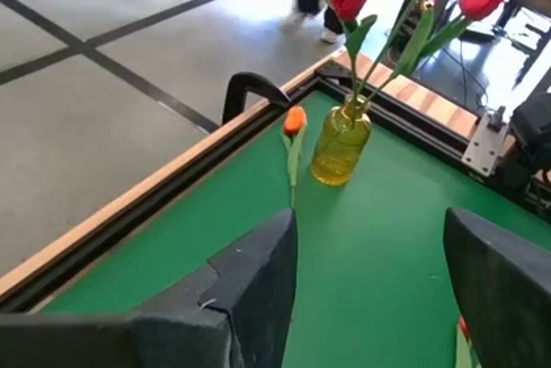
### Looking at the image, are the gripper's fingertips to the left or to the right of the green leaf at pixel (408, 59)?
left

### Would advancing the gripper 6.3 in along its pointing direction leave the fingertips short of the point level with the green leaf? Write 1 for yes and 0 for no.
1

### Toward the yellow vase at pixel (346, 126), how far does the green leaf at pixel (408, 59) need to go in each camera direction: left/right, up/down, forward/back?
left by 2.5 in, then down by 2.6 in, then forward by 3.7 in

